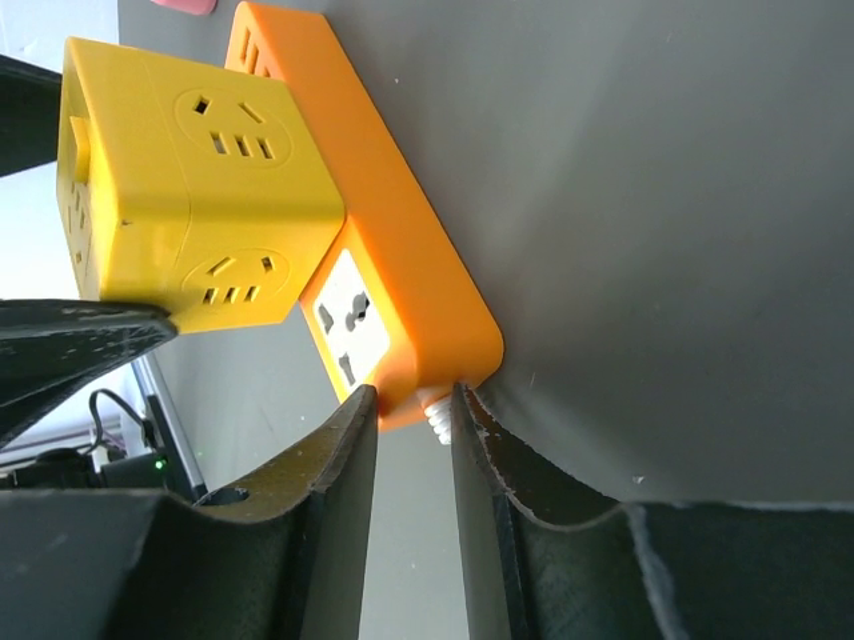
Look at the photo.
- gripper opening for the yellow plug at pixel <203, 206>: 0.08 m
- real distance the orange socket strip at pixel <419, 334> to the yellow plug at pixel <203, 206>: 0.06 m
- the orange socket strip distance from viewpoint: 0.13 m
